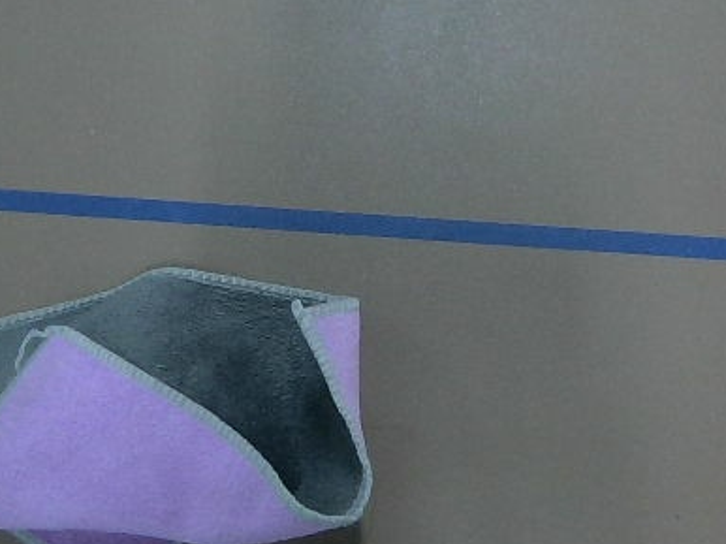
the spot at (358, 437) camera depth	33.3cm
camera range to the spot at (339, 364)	34.2cm
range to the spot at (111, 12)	42.0cm
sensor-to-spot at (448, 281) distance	38.9cm
